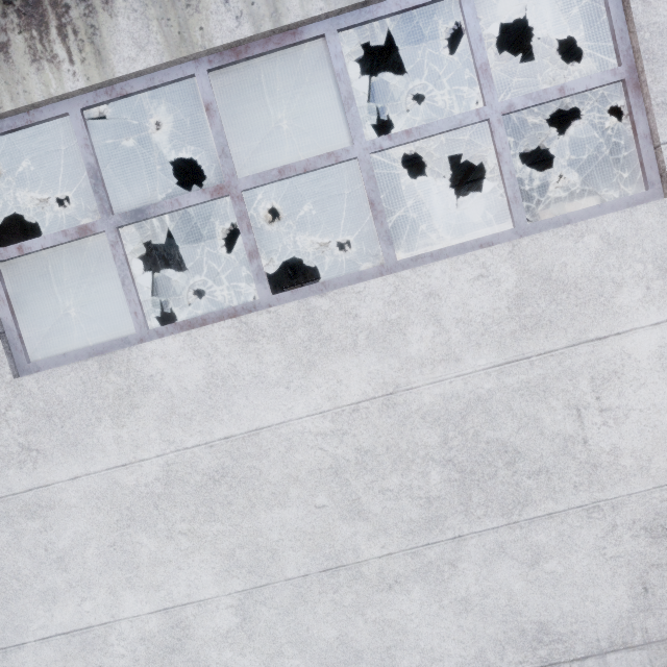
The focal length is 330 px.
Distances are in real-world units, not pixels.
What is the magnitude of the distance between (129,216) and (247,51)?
165 cm

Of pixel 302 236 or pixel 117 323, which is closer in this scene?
pixel 117 323

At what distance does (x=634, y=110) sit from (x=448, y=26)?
3274 millimetres

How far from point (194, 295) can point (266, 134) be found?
5.23 meters

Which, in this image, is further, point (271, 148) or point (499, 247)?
point (271, 148)

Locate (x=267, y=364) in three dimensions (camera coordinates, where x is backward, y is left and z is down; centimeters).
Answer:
(-279, 55, 26)

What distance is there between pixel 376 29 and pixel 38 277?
578 centimetres

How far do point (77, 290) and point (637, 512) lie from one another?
24.8 feet

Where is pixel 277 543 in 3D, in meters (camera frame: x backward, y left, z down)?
(-2.88, 0.48, 1.81)

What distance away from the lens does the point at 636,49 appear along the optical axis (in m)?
2.61

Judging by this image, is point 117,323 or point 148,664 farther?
point 117,323

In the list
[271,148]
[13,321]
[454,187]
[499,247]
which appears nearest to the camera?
[499,247]

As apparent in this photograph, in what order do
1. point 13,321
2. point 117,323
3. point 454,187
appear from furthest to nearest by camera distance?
point 454,187, point 117,323, point 13,321

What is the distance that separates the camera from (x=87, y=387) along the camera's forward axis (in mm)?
2832

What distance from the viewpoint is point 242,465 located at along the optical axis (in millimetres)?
2844

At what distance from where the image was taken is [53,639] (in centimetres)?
297

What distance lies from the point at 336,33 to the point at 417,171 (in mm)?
9870

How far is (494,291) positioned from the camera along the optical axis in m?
2.71

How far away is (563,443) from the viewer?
9.10 feet

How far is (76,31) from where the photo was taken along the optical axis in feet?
8.73

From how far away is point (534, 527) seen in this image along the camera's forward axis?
9.26 feet

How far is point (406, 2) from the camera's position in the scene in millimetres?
2654

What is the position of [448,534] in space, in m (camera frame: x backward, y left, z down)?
(-2.84, -0.98, 1.71)
